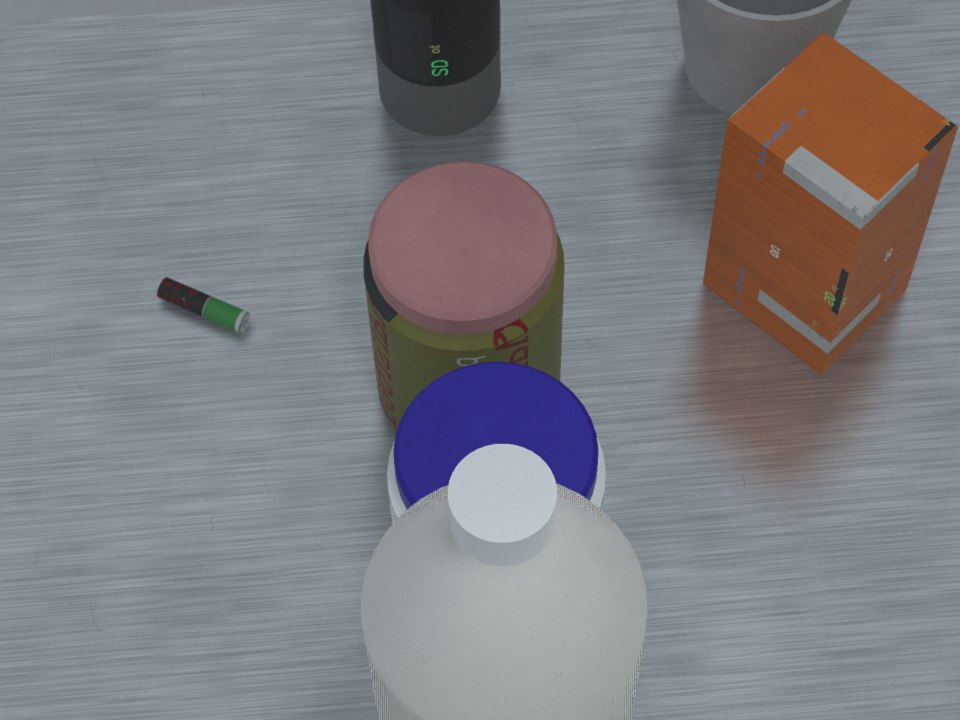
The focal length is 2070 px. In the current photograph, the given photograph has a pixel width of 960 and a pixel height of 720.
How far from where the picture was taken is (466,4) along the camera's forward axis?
0.924 meters

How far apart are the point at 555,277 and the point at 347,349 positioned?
14.5 cm

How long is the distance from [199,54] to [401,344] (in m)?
0.264

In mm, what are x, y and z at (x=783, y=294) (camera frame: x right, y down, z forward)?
(134, -29, 913)

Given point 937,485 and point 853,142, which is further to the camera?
point 937,485

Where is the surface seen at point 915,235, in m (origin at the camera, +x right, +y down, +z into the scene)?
(0.190, -0.054, 0.906)

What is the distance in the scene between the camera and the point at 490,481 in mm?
570

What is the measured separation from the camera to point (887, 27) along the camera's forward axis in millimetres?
1034

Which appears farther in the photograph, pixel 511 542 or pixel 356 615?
pixel 356 615

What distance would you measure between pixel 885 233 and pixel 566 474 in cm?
20.5

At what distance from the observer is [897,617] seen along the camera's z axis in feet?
2.889

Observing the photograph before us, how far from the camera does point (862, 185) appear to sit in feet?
2.727

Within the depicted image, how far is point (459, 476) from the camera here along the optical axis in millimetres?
571

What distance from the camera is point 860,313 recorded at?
3.016ft

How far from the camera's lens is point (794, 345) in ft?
3.074

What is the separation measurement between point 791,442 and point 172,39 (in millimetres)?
371

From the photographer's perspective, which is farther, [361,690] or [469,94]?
[469,94]
